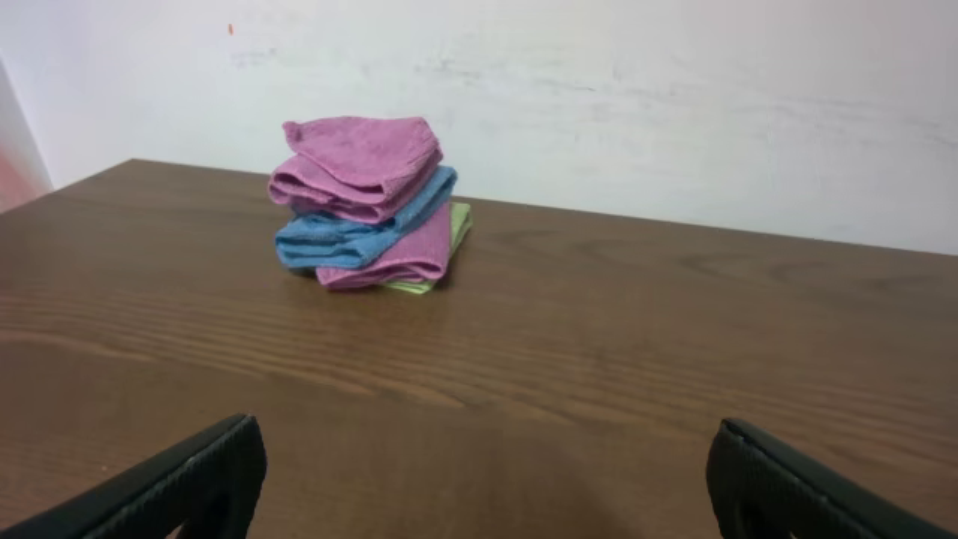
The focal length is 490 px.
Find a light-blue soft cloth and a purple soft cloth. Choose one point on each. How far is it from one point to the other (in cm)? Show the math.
Light-blue soft cloth: pixel (321, 240), depth ≈ 40.5 cm
Purple soft cloth: pixel (413, 261), depth ≈ 40.8 cm
Gap in the image plane ≈ 7.9 cm
Depth gap = 40.8 − 40.5 = 0.3 cm
Distance = √(gap in the image plane² + depth gap²) = √(7.9² + 0.3²) = 7.9 cm
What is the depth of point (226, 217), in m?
0.542
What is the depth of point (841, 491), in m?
0.065
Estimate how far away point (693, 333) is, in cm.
41.3
